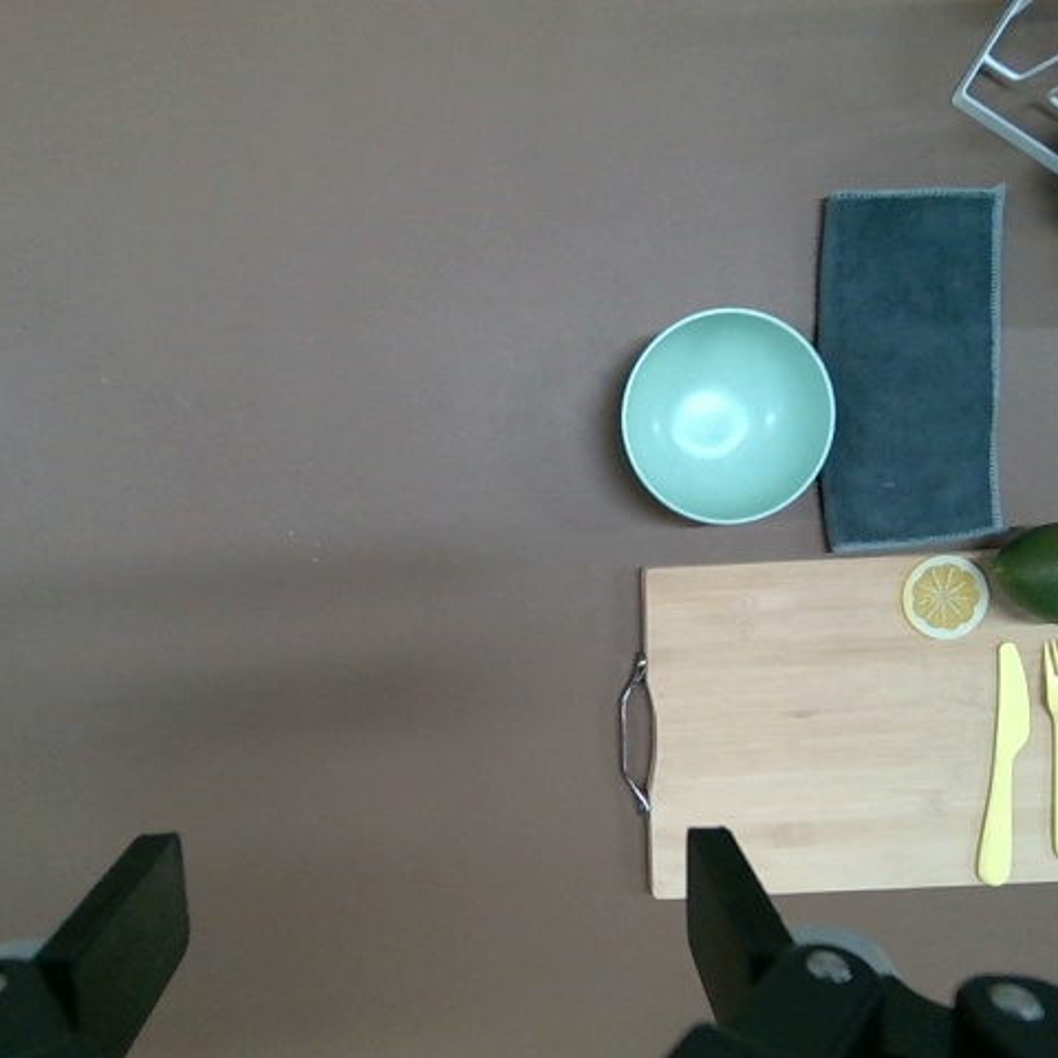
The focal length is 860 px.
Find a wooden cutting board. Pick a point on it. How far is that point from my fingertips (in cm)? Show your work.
Where the fingertips would meet: at (438, 843), depth ≈ 16.4 cm
Wooden cutting board: at (825, 732), depth ≈ 58.9 cm
Forward = object depth − fingertip depth = 58.9 − 16.4 = 42.5 cm
Right of the fingertips ≈ 24.0 cm
Down from the fingertips ≈ 7.9 cm
Distance = √(forward² + right² + down²) = √(42.5² + 24.0² + 7.9²) = 49.4 cm
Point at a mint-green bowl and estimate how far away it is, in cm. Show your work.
Position in the image: (726, 406)
Edge pixels: (728, 309), (728, 523)
Apparent span = 523 − 309 = 214 px
Real span ≈ 13.5 cm
Depth = focal length × real span ÷ apparent span = 860 × 13.5 ÷ 214 = 54.3 cm
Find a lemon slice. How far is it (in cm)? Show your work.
Position in the image: (946, 589)
Edge pixels: (902, 597), (988, 597)
Apparent span = 988 − 902 = 86 px
Real span ≈ 5.9 cm
Depth = focal length × real span ÷ apparent span = 860 × 5.9 ÷ 86 = 59.0 cm
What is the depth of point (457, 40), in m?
0.56
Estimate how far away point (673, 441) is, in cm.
57.0
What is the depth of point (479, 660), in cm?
59.5
